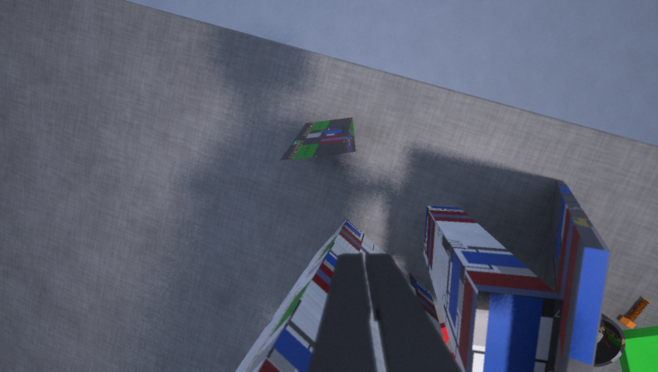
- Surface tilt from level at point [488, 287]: 89°
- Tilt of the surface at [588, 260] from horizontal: 24°
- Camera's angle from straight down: 14°
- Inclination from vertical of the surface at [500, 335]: 90°
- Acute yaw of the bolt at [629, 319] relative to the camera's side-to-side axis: 62°
